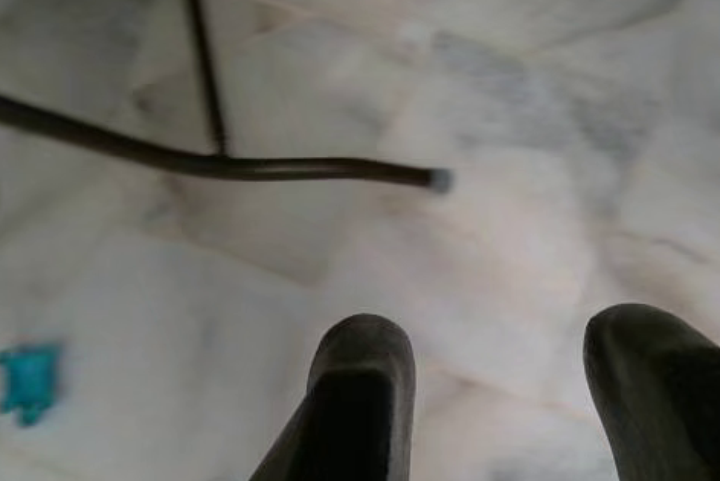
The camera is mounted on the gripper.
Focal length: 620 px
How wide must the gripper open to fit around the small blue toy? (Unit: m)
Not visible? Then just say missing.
0.065 metres.

